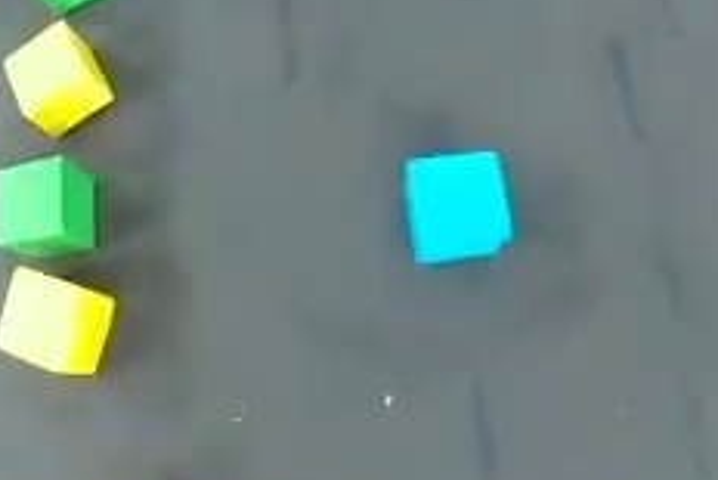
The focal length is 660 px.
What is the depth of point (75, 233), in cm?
21.6
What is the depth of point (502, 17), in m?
0.25
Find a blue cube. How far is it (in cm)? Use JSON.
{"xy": [456, 196], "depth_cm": 20.8}
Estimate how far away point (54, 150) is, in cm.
23.8
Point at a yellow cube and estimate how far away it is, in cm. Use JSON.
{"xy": [57, 75], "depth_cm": 21.0}
